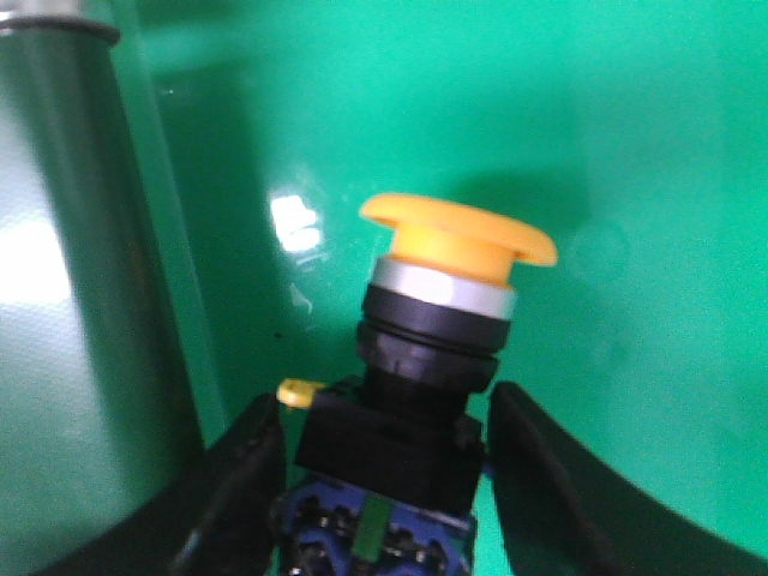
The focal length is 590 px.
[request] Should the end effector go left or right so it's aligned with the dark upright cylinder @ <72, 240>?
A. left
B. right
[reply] A
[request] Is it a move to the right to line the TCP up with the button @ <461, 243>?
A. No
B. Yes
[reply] B
